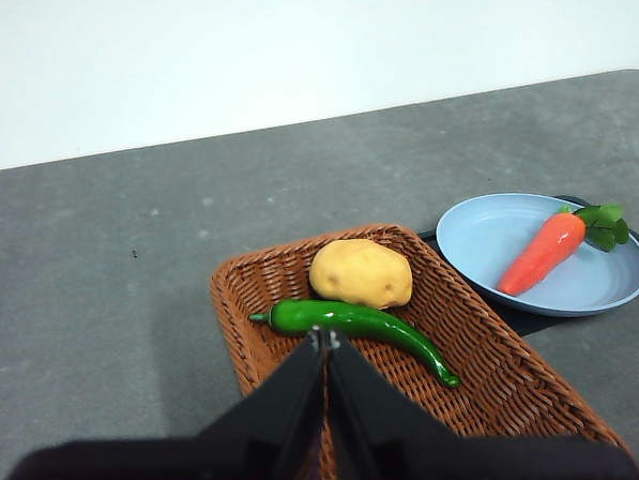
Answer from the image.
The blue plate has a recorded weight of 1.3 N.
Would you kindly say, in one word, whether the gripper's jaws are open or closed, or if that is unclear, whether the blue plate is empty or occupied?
Occupied
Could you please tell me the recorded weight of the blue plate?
The recorded weight of the blue plate is 1.3 N.
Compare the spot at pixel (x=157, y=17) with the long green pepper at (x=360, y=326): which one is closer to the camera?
The long green pepper at (x=360, y=326) is closer to the camera.
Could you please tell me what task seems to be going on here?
The gripper seems to be picking up or sorting vegetables between a basket and a plate.
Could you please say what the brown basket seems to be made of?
It seems to be made of woven wicker or a wicker-like material.
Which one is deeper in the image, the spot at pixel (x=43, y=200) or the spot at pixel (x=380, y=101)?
It's the spot at pixel (x=380, y=101).
